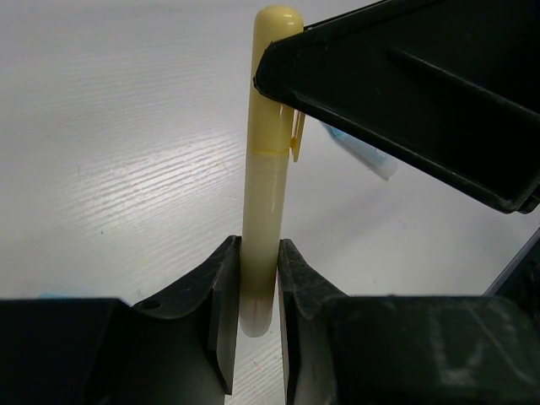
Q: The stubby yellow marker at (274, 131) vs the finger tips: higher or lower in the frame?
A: higher
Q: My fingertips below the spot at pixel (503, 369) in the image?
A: no
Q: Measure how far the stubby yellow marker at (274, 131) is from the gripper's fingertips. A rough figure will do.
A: around 6 centimeters
